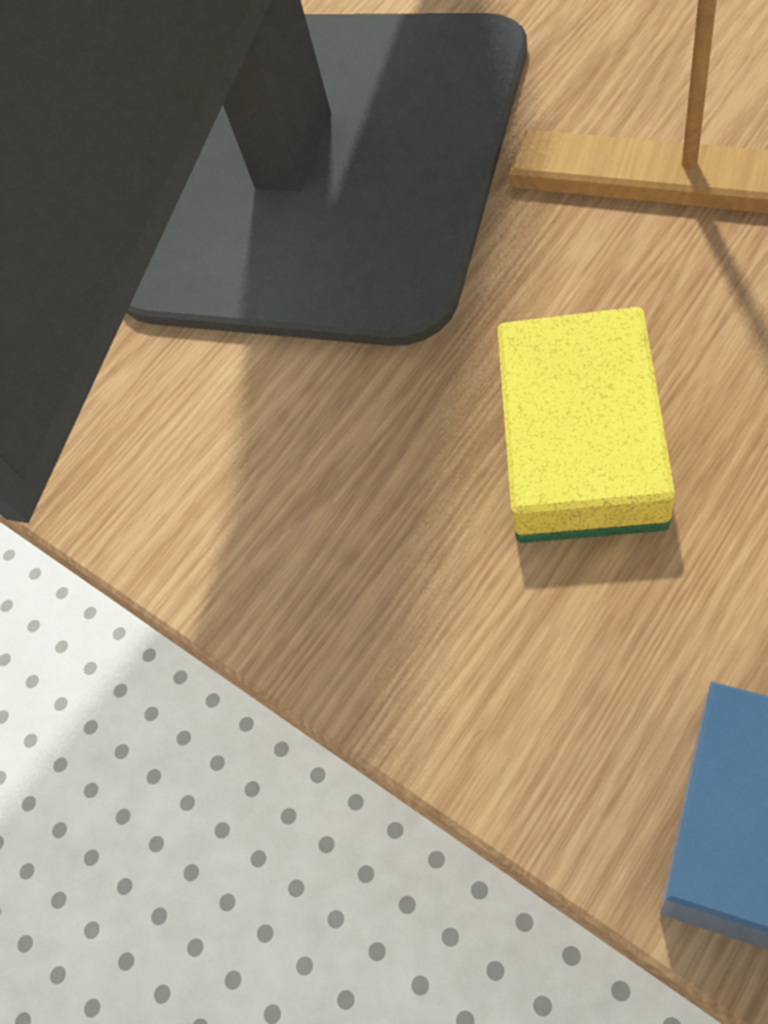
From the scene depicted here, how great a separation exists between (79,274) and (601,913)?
0.258 m

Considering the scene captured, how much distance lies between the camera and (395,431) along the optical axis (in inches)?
16.41

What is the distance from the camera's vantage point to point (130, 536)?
1.362 feet

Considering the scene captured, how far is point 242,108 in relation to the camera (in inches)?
17.61

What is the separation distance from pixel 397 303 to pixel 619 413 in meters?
0.120

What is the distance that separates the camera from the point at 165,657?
3.774ft

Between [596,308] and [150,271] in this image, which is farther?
[150,271]

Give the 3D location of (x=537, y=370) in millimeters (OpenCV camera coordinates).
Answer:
(60, -55, 386)

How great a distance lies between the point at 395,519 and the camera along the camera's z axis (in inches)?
15.59

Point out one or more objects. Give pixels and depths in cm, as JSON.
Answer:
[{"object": "sponge", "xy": [583, 427], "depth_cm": 37.0}]

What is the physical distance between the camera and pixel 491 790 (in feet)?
1.106

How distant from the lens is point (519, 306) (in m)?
0.438

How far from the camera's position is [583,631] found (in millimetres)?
359

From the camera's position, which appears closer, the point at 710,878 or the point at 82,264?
the point at 710,878

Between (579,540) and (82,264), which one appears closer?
(82,264)

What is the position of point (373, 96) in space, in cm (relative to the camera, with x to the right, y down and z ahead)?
(-0.5, -21.4, 50.9)

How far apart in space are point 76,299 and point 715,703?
0.765 feet

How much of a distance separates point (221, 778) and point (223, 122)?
2.433 feet
